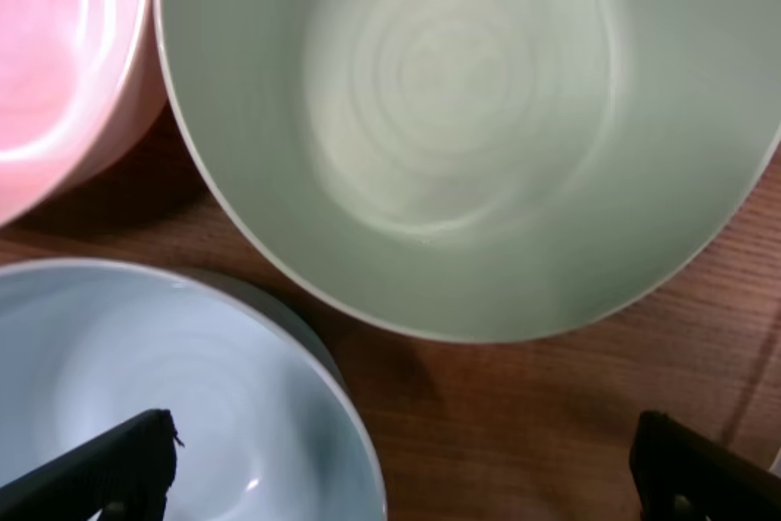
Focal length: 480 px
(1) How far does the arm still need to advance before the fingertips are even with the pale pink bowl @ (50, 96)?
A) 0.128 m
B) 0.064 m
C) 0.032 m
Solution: B
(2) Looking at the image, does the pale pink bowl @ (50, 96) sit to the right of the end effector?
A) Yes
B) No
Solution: B
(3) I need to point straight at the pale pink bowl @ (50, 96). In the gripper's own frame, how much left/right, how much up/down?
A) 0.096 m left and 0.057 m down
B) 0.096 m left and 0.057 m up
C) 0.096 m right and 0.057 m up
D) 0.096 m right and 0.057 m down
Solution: B
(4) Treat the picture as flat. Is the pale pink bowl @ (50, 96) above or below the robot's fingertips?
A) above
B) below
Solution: A
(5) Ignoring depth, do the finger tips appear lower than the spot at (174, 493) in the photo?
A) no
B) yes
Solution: A
